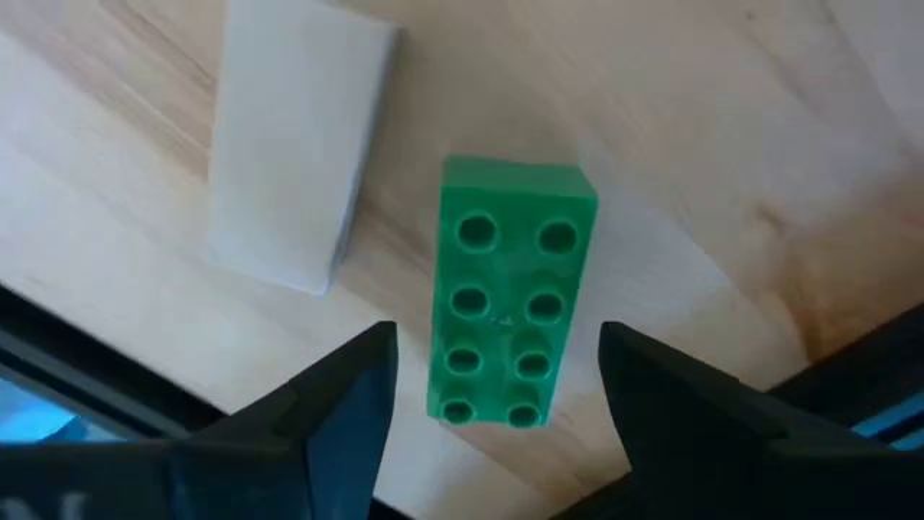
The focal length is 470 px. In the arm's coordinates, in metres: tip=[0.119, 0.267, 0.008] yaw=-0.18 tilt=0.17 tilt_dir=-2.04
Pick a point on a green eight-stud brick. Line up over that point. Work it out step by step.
Green eight-stud brick: pixel (513, 312)
Where the gripper would land: (505, 336)
Gap right in the picture ≈ 0.001 m
Gap up in the picture ≈ 0.010 m
Picture right, in the arm's axes = (cos(yaw), sin(yaw)) = (cos(-0.18), sin(-0.18)) = (0.984, -0.179)
Picture up, in the arm's axes = (-sin(yaw), cos(yaw)) = (0.179, 0.984)
Move = gap right * picture right + gap up * picture up = 0.001 * (0.984, -0.179) + 0.010 * (0.179, 0.984) = (0.003, 0.010) m
New position = tip + move = (0.119, 0.267) + (0.003, 0.010) = (0.122, 0.277) m
Distance to move = sqrt(0.003^2 + 0.010^2) = 0.010 m
Lined up before moving (within 0.02 m)? 0.010 < 0.02, so yes
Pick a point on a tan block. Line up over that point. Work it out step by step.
Tan block: pixel (296, 159)
Where the gripper would land: (505, 336)
Gap right in the picture ≈ -0.044 m
Gap up in the picture ≈ 0.041 m
Picture right, in the arm's axes = (cos(yaw), sin(yaw)) = (cos(-0.18), sin(-0.18)) = (0.984, -0.179)
Picture up, in the arm's axes = (-sin(yaw), cos(yaw)) = (0.179, 0.984)
Move = gap right * picture right + gap up * picture up = -0.044 * (0.984, -0.179) + 0.041 * (0.179, 0.984) = (-0.036, 0.048) m
New position = tip + move = (0.119, 0.267) + (-0.036, 0.048) = (0.083, 0.315) m
Distance to move = sqrt((-0.036)^2 + 0.048^2) = 0.060 m
Lined up before moving (within 0.02 m)? 0.060 >= 0.02, so no
